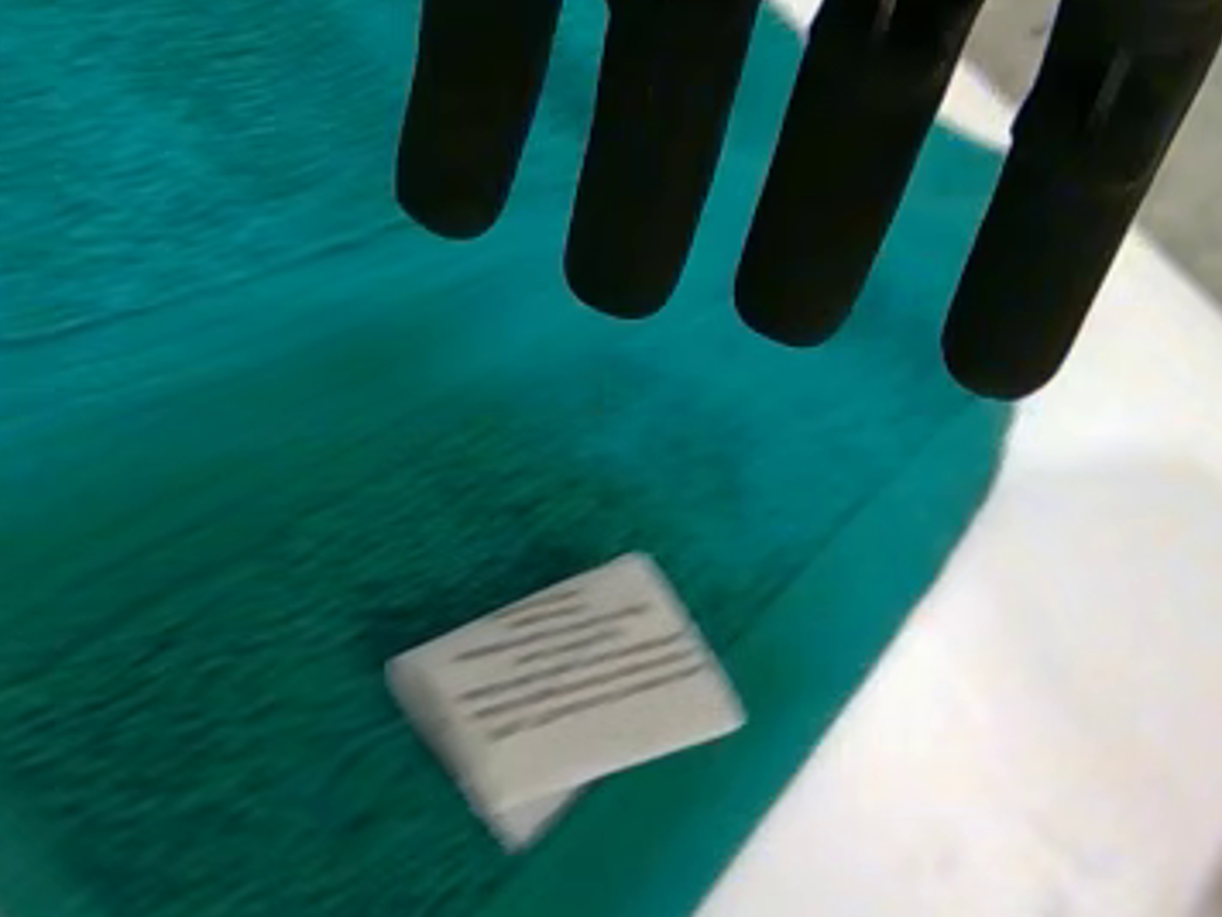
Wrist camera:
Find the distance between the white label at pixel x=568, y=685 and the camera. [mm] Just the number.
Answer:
169
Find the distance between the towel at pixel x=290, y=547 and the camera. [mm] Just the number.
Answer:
162
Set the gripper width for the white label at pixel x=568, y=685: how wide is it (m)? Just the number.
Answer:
0.025
